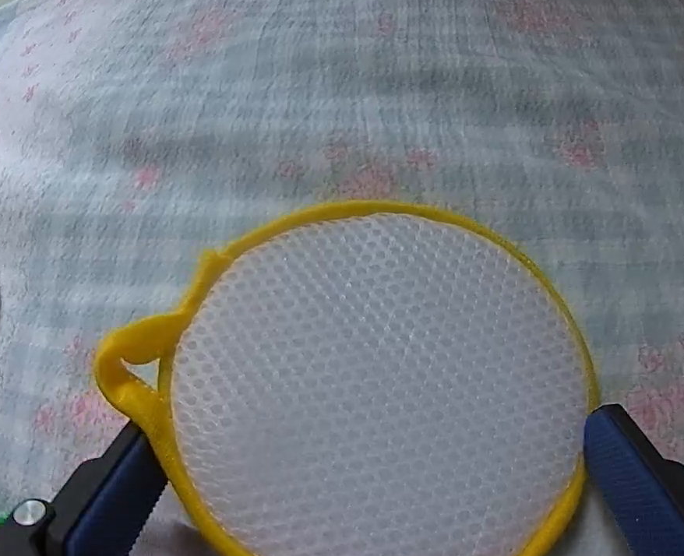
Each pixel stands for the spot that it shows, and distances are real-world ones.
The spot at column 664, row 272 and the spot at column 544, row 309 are 0.050 m apart.
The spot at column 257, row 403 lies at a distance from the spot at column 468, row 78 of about 0.148 m.
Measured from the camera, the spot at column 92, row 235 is 0.166 m away.
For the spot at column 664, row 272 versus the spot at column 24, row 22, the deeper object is the spot at column 24, row 22.
